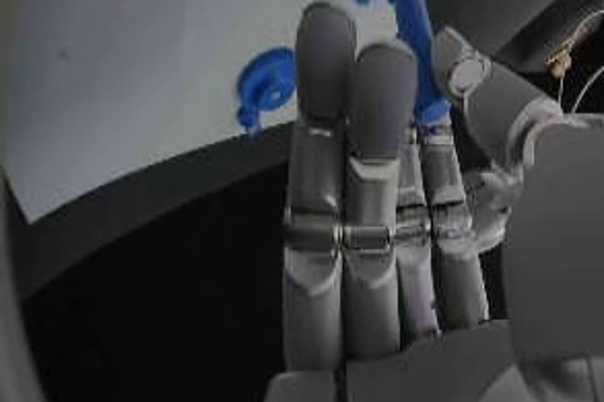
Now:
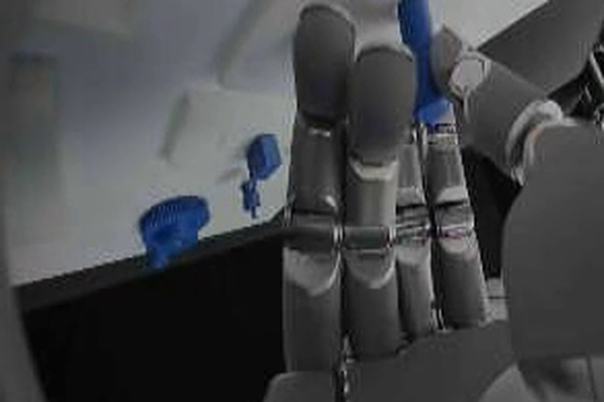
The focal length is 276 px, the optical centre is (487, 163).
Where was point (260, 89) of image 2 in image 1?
out of view
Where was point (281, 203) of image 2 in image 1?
hidden
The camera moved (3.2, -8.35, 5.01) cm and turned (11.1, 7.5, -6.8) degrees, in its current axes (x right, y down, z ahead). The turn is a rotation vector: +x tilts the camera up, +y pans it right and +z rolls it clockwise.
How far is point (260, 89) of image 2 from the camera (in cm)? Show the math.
In image 1: out of view, so can't triangulate
Estimated depth ≈ 11.1 cm
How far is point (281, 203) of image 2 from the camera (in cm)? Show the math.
In image 1: hidden, so can't triangulate
Estimated depth ≈ 26.5 cm
